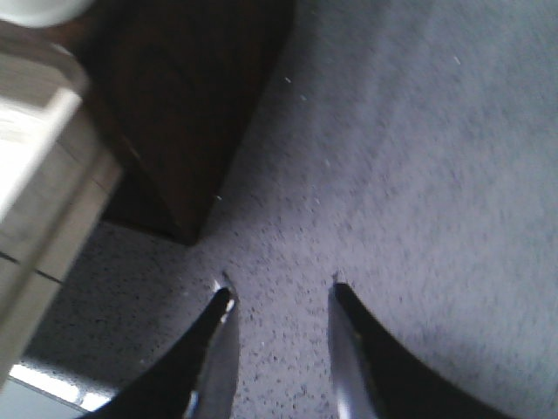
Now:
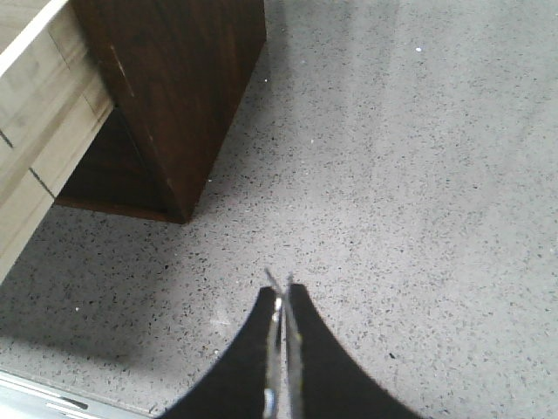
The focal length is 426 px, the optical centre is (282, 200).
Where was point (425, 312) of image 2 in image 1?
hidden
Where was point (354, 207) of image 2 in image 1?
[361, 247]
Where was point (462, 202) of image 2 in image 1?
[471, 255]
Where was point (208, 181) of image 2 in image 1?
[217, 198]
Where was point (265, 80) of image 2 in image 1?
[287, 80]
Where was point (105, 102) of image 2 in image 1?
[114, 171]
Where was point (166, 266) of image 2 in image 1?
[171, 290]
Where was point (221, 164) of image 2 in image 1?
[232, 180]
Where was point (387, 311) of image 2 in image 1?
hidden
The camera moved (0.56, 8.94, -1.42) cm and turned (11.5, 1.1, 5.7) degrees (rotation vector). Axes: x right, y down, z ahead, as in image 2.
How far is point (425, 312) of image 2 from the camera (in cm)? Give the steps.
In image 1: hidden, so can't triangulate
Depth by eye ~ 27.7 cm
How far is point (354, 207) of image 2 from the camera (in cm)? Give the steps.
In image 1: (361, 247)
Lens distortion: small
With the camera's turn undone = (361, 247) rotated by (-11.5, -1.1, -5.7) degrees = (364, 328)
Shift in y = 328 - 207 = 121 px
Pixels from centre = 328 - 200 = 128 px
Depth = (focal length * move down - pixels from centre * move ahead) / shift = (426 * 8.94 - 128 * (-1.42)) / 121 = (3808.44 - (-181.76)) / 121 = 3990.2 / 121 = 33.0 cm
